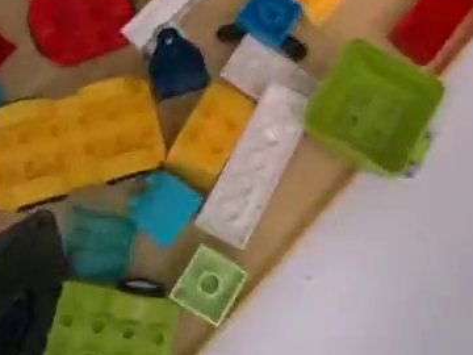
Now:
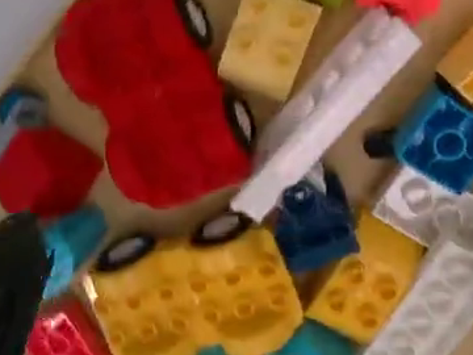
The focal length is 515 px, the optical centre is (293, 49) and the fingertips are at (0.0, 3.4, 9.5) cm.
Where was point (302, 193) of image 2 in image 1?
[171, 40]
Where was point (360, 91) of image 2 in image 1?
out of view
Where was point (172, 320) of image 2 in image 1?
[54, 154]
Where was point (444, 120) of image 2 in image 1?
out of view
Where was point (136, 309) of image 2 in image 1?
[24, 144]
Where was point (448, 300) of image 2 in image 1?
[275, 136]
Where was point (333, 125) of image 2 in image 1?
out of view
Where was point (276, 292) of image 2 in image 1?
[146, 128]
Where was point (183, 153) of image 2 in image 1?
[86, 18]
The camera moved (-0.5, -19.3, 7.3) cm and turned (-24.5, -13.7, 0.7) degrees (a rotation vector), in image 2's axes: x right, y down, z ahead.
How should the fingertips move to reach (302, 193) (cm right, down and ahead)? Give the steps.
In image 1: (171, 40)
Lens distortion: small
Corrected for the turn = (171, 40) rotated by (24.5, 13.7, -0.7) degrees = (291, -193)
Disparity in y = -193 - 193 = -386 px
Pixels from centre = -193 - 49 = -242 px
Depth = (focal length · move down - pixels from centre · move ahead) / disparity = (515 · (-19.3) - (-242) · 7.3) / (-386) = (-9939.5 - (-1766.6)) / (-386) = -8172.9 / (-386) = 21.2 cm
Right of the camera = (x - centre x) · depth / focal length = (302 - 293) · 21.2 / 515 = 0.4 cm
Down from the camera = (y - centre y) · depth / focal length = (193 - 49) · 21.2 / 515 = 5.9 cm
Offset = (right, down, depth) - fingertips = (0.4, 5.9, 21.2) - (0.0, 3.4, 9.5) = (0.4, 2.5, 11.7) cm
If I closed now, would that point be between the fingertips? no
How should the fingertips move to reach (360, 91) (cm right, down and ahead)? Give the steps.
In image 1: out of view, so can't triangulate
Depth ≈ 19.2 cm
Right of the camera = (x - centre x) · depth / focal length = (360 - 293) · 19.2 / 515 = 2.5 cm
Down from the camera = (y - centre y) · depth / focal length = (91 - 49) · 19.2 / 515 = 1.6 cm
Offset = (right, down, depth) - fingertips = (2.5, 1.6, 19.2) - (0.0, 3.4, 9.5) = (2.5, -1.8, 9.7) cm
If I closed now, would that point be between the fingertips? no
